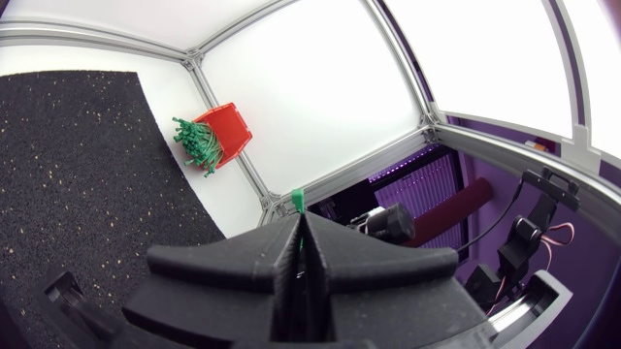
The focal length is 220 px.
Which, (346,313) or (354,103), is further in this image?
(354,103)

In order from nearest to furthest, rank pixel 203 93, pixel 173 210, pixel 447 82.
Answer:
pixel 173 210, pixel 447 82, pixel 203 93

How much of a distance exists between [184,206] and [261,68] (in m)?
0.58

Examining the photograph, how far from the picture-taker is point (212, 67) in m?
0.79

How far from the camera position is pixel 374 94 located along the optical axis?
31.31 inches

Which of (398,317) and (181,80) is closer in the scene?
(398,317)

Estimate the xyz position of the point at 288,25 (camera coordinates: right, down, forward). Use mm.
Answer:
(-48, -509, 736)

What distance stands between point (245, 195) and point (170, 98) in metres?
0.43

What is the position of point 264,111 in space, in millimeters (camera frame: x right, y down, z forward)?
(-142, -182, 829)

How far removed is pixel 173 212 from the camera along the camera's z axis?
1.278ft

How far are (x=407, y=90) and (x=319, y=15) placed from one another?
457mm

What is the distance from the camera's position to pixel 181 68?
0.70 m

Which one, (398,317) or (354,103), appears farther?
(354,103)

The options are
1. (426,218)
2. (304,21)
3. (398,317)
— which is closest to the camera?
(398,317)

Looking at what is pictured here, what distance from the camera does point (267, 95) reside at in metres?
0.81

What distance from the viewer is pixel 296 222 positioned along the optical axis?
91mm

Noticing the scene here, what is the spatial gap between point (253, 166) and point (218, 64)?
44.4cm

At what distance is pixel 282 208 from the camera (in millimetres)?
885

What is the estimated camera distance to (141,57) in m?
0.47

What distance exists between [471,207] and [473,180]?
21.19 inches

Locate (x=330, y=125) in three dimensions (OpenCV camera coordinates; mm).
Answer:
(112, -125, 834)

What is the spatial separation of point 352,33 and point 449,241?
12.141ft

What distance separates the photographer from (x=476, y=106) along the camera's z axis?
48.0 centimetres
